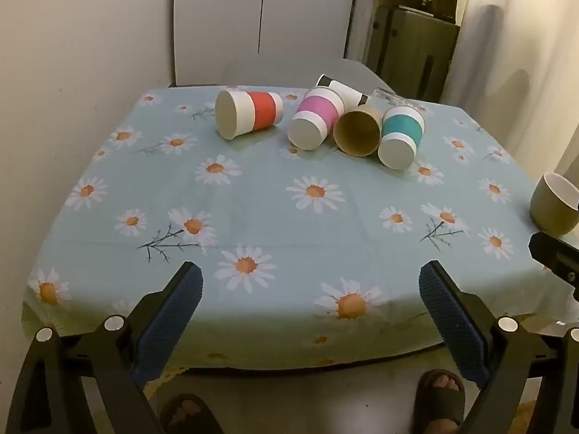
Q: How wide does the hand have to open to take the teal-banded cup at (402, 130) (millimetres)? No need to be exact. Reply in plain English.
A: Somewhere near 59 mm.
Q: What's the distance from my viewpoint to the teal-banded cup at (402, 130) (millimetres)? No need to be exact. Reply in plain English.
A: 390 mm from the camera.
Q: What distance is the plain brown cup at (554, 204) from the camera at (millimetres)? No need to be exact. Reply in plain English.
A: It's roughly 307 mm from the lens.
